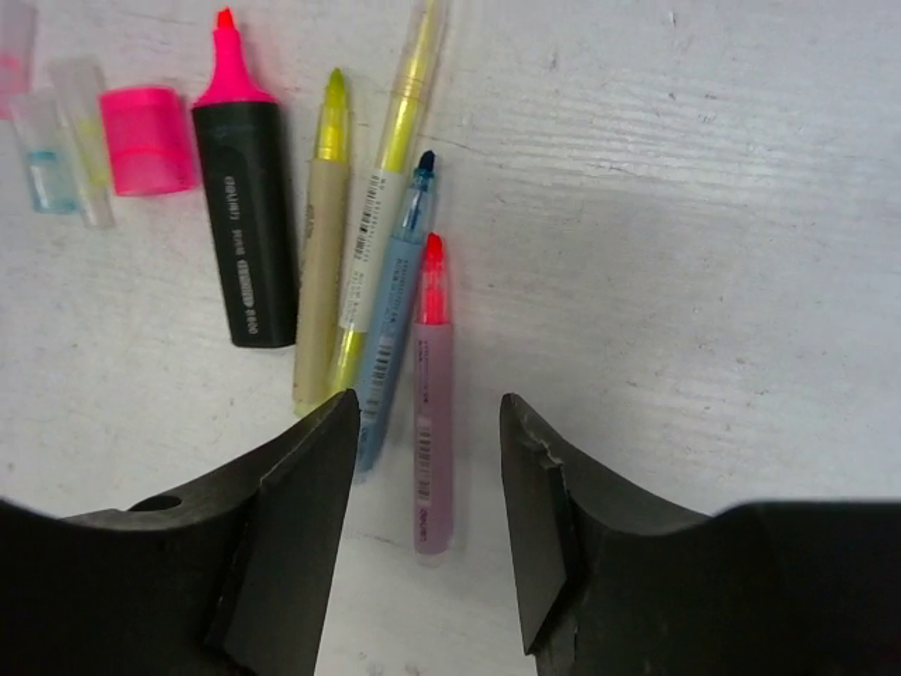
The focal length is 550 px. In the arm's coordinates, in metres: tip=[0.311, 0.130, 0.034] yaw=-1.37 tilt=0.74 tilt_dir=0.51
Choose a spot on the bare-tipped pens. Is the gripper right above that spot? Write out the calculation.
Bare-tipped pens: at (247, 211)
Going straight down, the gripper lands at: (446, 390)
Error right in the image ≈ -0.059 m
Error up in the image ≈ 0.053 m
Image right, in the arm's axes = (cos(yaw), sin(yaw)) = (cos(-1.37), sin(-1.37)) = (0.199, -0.980)
Image up, in the arm's axes = (-sin(yaw), cos(yaw)) = (0.980, 0.199)
Move = error right × image right + error up × image up = -0.059 × (0.199, -0.980) + 0.053 × (0.980, 0.199) = (0.040, 0.068) m
New position = tip + move = (0.311, 0.130) + (0.040, 0.068) = (0.351, 0.198) m
Distance to move = √(0.040² + 0.068²) = 0.079 m
Lined up (within 0.02 m)? 0.079 ≥ 0.02, so no
